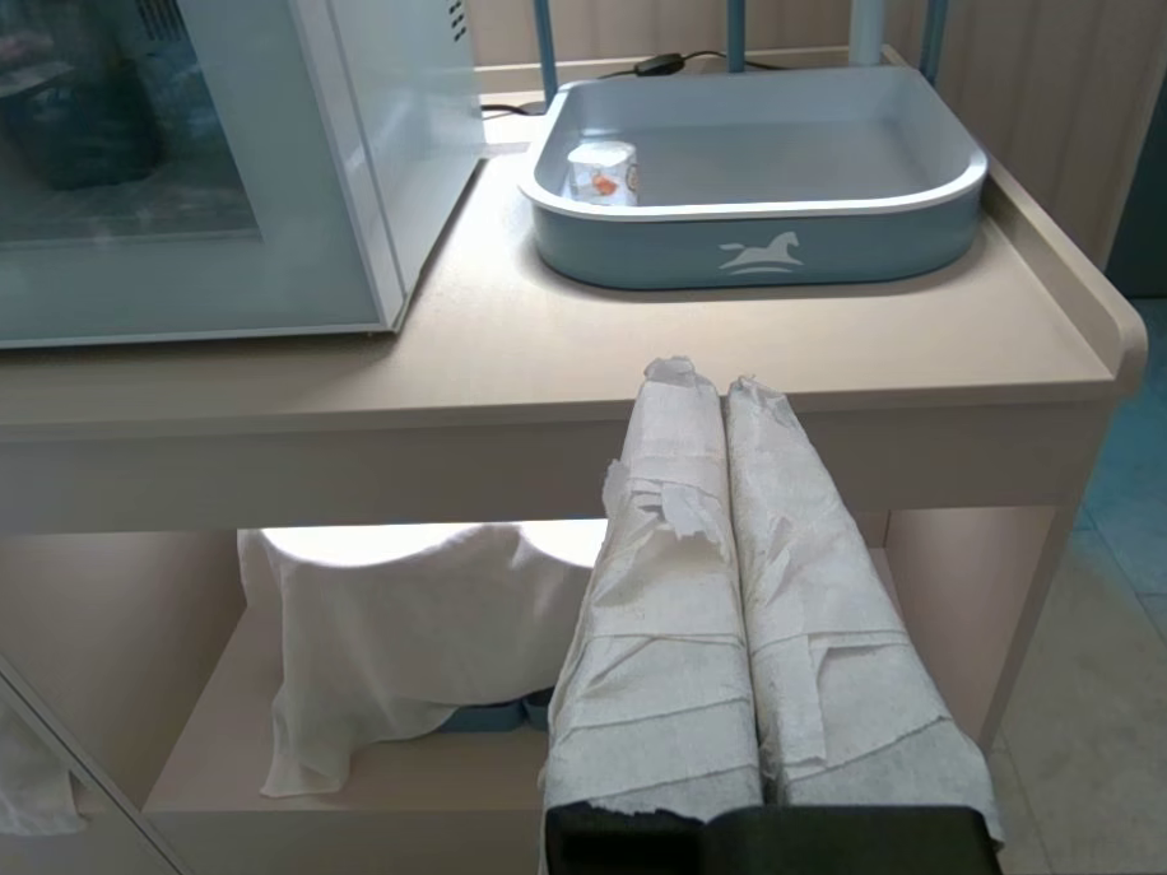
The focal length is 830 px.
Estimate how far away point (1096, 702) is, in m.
1.331
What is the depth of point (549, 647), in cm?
78.4
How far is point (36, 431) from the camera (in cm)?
51.4
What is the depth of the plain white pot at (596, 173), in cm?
62.2
